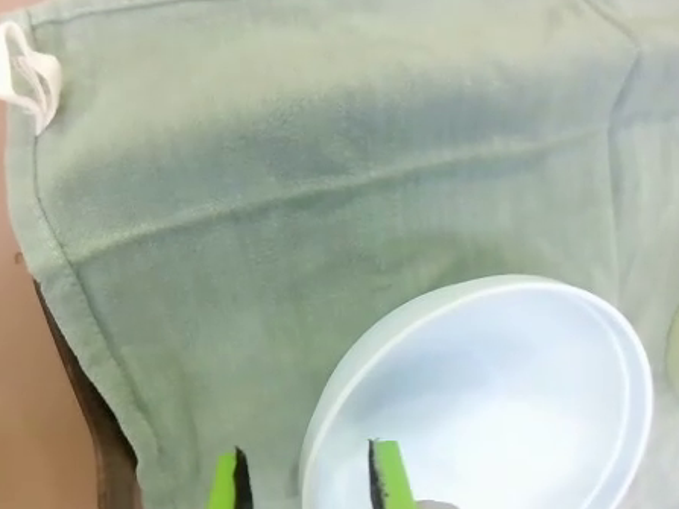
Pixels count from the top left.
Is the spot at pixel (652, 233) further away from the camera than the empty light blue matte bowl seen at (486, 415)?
Yes
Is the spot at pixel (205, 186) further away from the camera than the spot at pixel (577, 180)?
No
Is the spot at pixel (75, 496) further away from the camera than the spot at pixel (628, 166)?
No
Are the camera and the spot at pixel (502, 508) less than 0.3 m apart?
Yes
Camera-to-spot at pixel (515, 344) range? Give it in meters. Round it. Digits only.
0.16
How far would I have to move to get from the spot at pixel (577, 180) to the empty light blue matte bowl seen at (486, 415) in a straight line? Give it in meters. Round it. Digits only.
0.09
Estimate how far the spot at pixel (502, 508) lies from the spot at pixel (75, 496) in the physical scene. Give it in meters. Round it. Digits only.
0.15
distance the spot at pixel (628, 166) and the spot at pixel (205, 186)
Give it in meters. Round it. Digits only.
0.17
